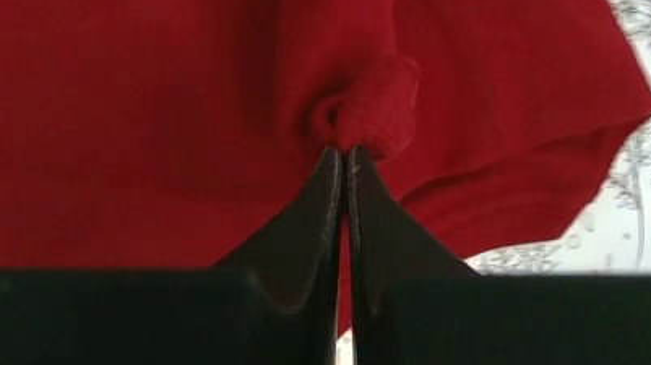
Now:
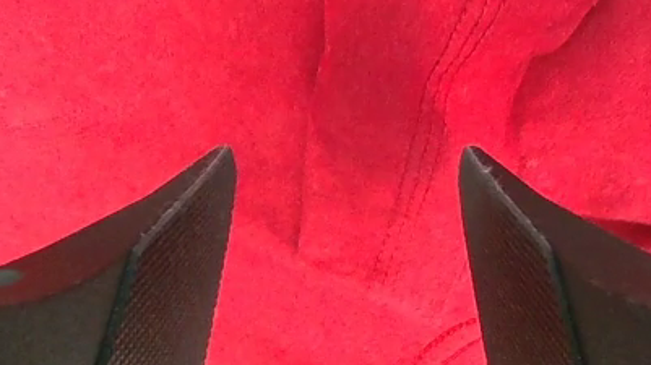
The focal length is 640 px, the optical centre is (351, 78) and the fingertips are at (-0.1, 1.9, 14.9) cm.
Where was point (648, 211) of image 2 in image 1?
[430, 164]
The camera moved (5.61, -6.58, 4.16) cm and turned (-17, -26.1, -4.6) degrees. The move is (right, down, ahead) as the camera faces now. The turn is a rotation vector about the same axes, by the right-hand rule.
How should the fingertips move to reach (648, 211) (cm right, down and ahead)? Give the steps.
Same point in image 1: (430, 164)
Lens distortion: small
Without the rotation = (430, 164) rotated by (17, 26.1, 4.6) degrees = (771, -12)
Shift in y = -12 - 211 = -223 px
Pixels from centre = -12 - 78 = -90 px
Depth = (focal length * move down - pixels from centre * move ahead) / shift = (640 * (-6.58) - (-90) * 4.16) / (-223) = (-4211.2 - (-374.4)) / (-223) = -3836.8 / (-223) = 17.2 cm
Right of the camera = (x - centre x) * depth / focal length = (648 - 351) * 17.2 / 640 = 8.0 cm
Down from the camera = (y - centre y) * depth / focal length = (211 - 78) * 17.2 / 640 = 3.6 cm
Offset = (right, down, depth) - fingertips = (8.0, 3.6, 17.2) - (-0.1, 1.9, 14.9) = (8.1, 1.7, 2.3) cm
Is that point where the fingertips would close? no
